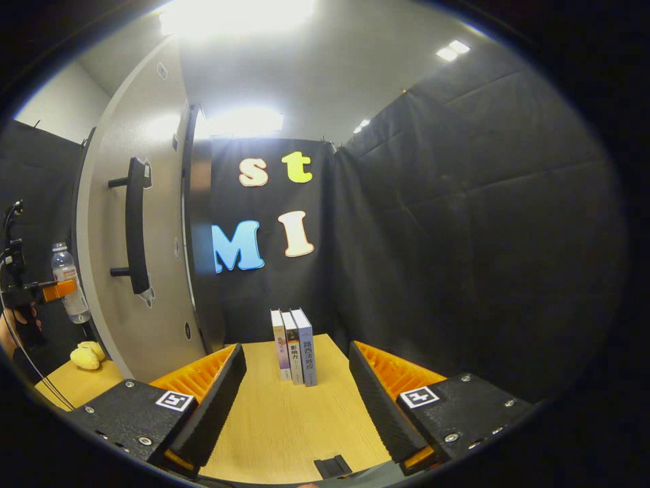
camera range to the spot at pixel column 475, row 268	0.56 metres
the spot at pixel column 475, row 268 → the black bar handle seen at column 135, row 234 length	0.78 metres
which nearer the black bar handle seen at column 135, row 234 or the spot at pixel column 296, row 337	the black bar handle seen at column 135, row 234
distance the spot at pixel column 296, row 337 to the spot at pixel column 429, row 350	0.52 metres
spatial distance the spot at pixel column 380, row 285 to the spot at pixel column 370, row 192	0.50 metres
distance from the spot at pixel column 388, row 170 to the spot at pixel column 435, row 226	0.37 metres
